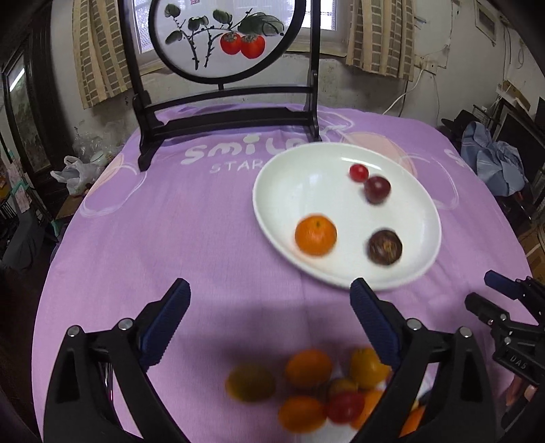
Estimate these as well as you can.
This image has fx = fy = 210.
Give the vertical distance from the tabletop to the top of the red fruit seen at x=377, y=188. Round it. ~3 centimetres
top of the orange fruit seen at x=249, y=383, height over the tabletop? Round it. ~3 centimetres
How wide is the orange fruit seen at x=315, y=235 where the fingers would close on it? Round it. ~4 centimetres
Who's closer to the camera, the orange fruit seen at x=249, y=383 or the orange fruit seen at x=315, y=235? the orange fruit seen at x=249, y=383
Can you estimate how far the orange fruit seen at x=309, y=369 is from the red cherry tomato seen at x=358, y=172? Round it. ~27 centimetres
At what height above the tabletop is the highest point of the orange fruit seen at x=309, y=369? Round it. ~3 centimetres
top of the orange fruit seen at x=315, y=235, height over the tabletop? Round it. ~4 centimetres
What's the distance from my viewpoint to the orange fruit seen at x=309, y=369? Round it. ~13 centimetres
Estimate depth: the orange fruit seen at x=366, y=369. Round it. ~12 centimetres
